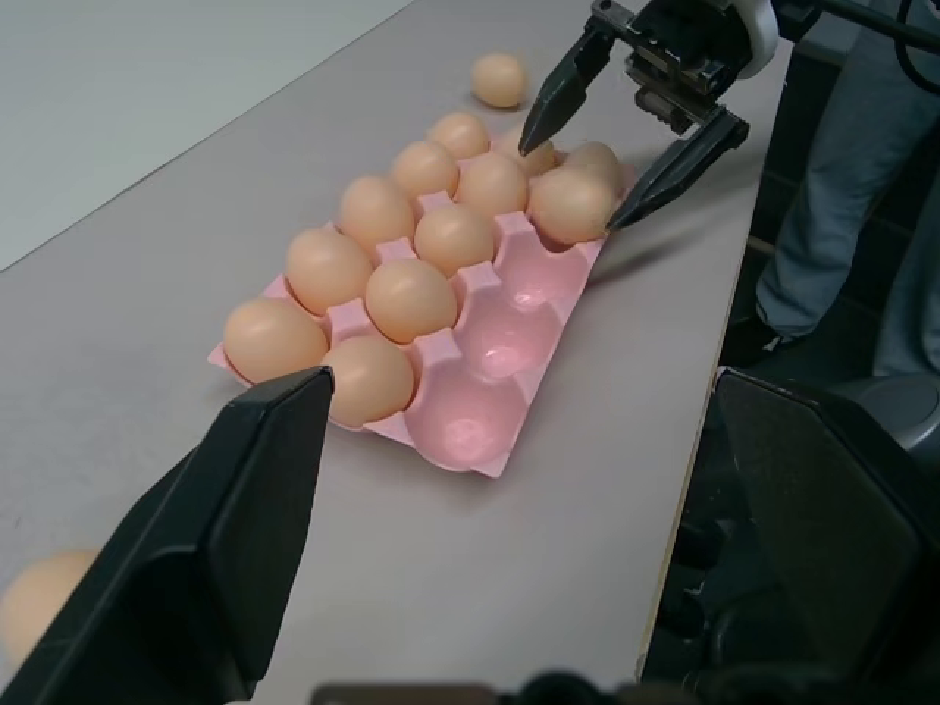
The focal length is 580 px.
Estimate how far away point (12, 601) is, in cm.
17.7
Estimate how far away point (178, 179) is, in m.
0.38
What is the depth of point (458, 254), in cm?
27.4
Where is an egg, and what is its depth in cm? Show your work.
Position in the image: (272, 338)
Endpoints: (225, 350), (316, 323)
Apparent size = √((316 - 225)² + (350 - 323)²) = 95 px
Real size ≈ 3.8 cm
Depth = focal length × real size / apparent size = 580 × 3.8 / 95 = 23.2 cm
